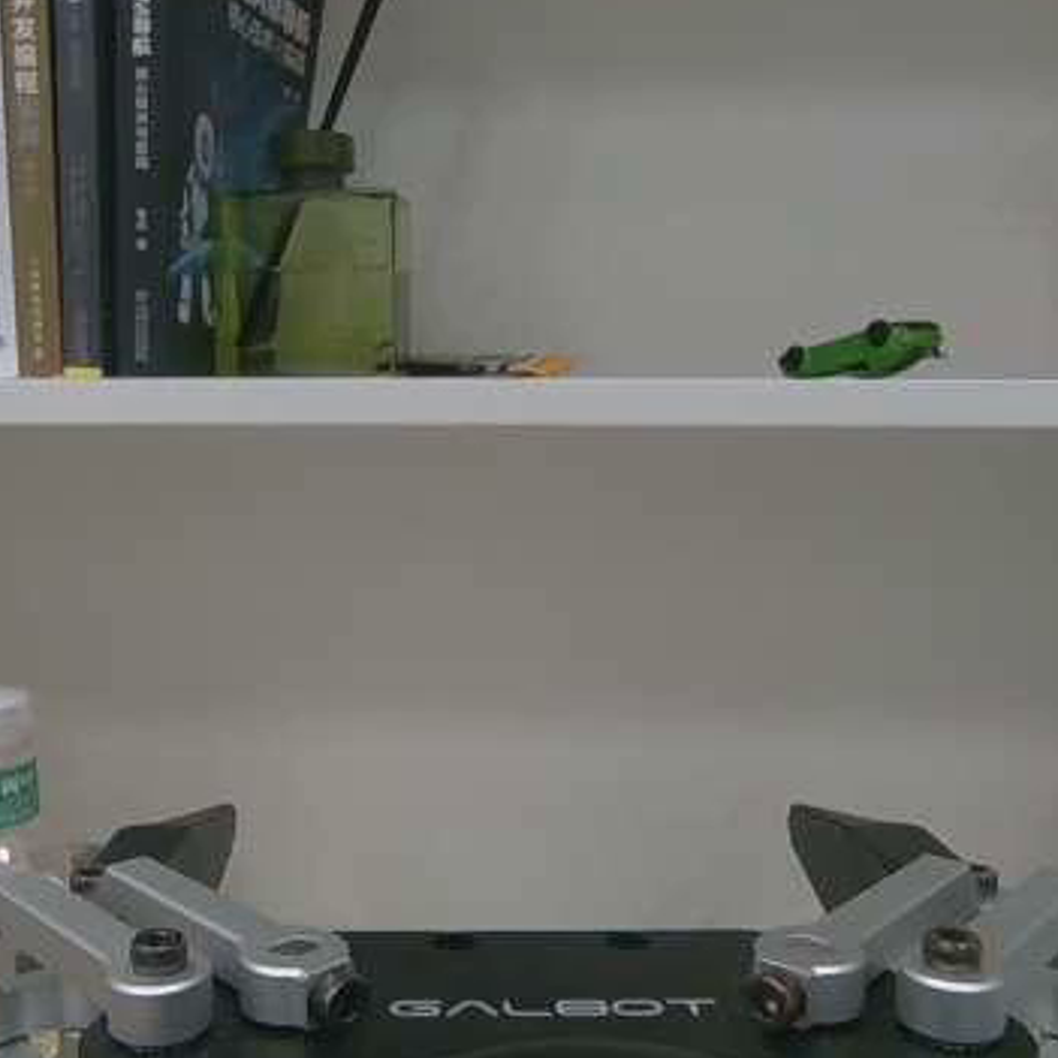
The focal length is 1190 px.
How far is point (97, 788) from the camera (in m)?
0.76
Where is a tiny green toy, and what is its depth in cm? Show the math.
Pixel: (881, 351)
Edges: (791, 349), (941, 349)
Span in pixels = 941 - 791 = 150 px
Actual span: about 7.4 cm
Distance from the camera = focal length * actual span / span in pixels = 1190 * 7.4 / 150 = 58.7 cm
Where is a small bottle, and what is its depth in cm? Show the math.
Pixel: (311, 254)
Edges: (215, 253), (408, 253)
Span in pixels = 408 - 215 = 193 px
Actual span: about 9.4 cm
Distance from the camera = focal length * actual span / span in pixels = 1190 * 9.4 / 193 = 58.0 cm
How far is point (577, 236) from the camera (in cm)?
69.1
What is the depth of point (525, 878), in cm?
74.9
